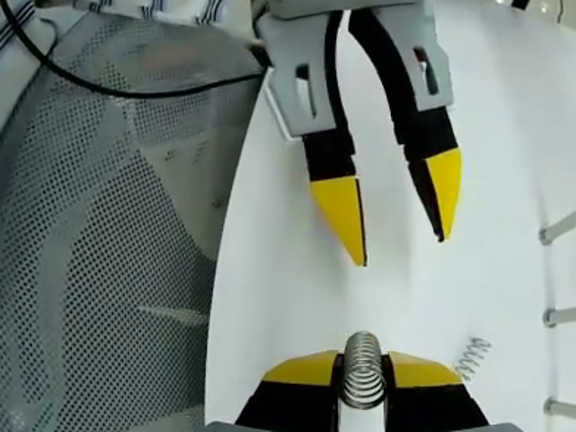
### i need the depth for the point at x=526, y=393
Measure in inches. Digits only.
6.3

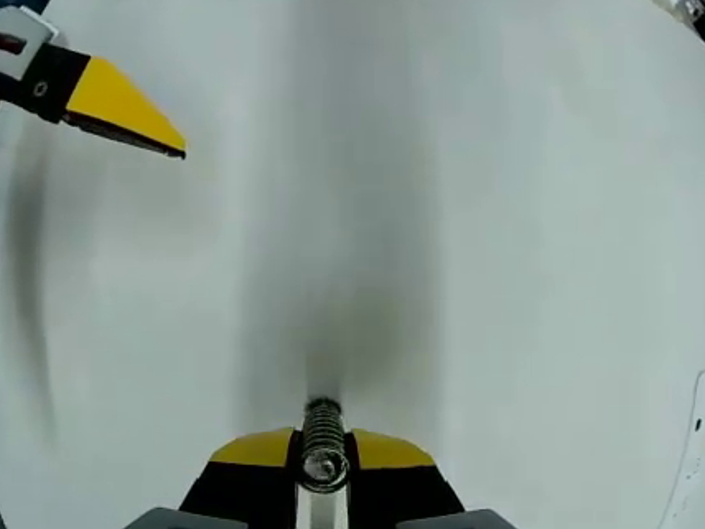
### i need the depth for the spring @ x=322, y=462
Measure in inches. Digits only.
3.5

